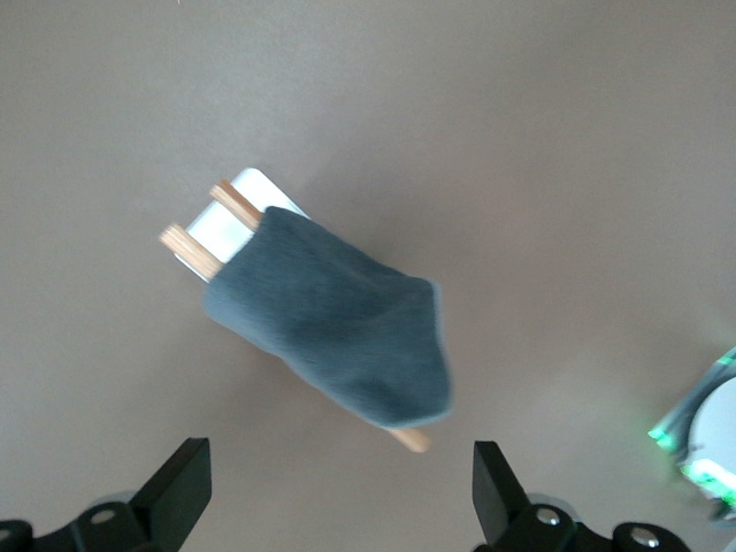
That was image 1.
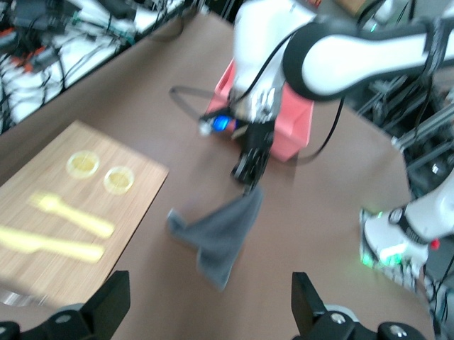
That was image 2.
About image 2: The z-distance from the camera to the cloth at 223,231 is 60.0 centimeters.
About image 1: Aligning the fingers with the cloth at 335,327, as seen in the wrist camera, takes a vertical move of 1.8 centimeters up.
